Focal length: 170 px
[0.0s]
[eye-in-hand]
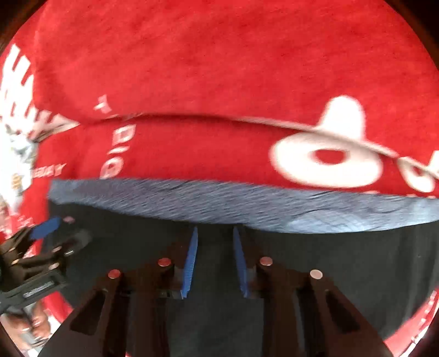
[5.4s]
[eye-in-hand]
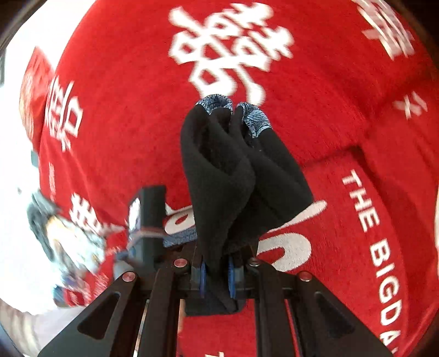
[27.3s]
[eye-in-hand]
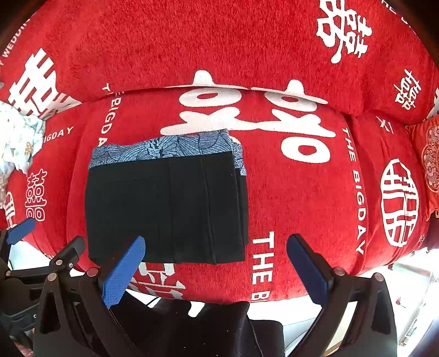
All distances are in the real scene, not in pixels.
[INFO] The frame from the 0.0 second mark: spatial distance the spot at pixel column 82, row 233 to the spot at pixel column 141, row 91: 15.5 centimeters
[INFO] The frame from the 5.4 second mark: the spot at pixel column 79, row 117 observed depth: 29.1 centimeters
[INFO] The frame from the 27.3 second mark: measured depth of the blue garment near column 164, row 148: 24.2 centimeters
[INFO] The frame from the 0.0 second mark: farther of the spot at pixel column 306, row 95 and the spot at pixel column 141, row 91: the spot at pixel column 141, row 91
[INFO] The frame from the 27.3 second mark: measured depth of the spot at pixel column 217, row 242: 21.9 centimeters
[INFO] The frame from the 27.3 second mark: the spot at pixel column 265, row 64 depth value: 26.3 centimeters
